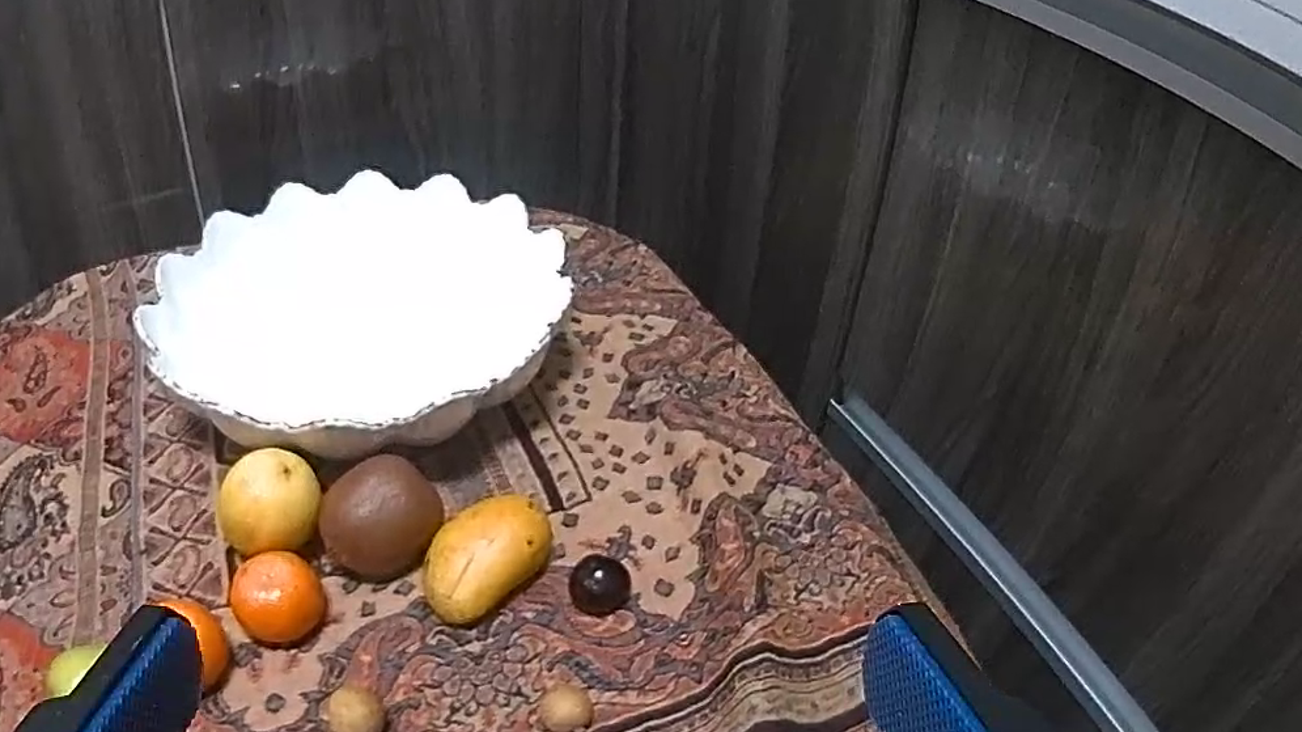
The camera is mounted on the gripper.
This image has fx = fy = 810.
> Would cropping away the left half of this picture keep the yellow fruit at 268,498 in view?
No
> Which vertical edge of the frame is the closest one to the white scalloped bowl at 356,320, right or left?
Left
